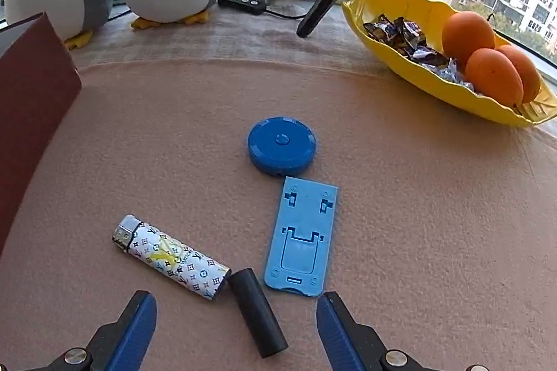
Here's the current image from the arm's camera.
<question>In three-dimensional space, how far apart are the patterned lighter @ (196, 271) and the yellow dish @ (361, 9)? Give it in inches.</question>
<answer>I get 12.7 in.</answer>
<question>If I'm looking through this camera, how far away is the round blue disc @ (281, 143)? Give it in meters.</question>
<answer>The round blue disc @ (281, 143) sits about 0.214 m away.</answer>
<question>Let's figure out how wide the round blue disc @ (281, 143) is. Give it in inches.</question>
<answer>Close to 1.9 in.</answer>
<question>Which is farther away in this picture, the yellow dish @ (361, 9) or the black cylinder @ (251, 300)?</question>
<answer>That's the yellow dish.</answer>
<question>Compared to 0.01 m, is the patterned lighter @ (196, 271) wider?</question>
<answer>Yes.</answer>
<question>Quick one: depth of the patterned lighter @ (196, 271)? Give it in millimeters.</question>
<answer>It's roughly 180 mm from the lens.</answer>
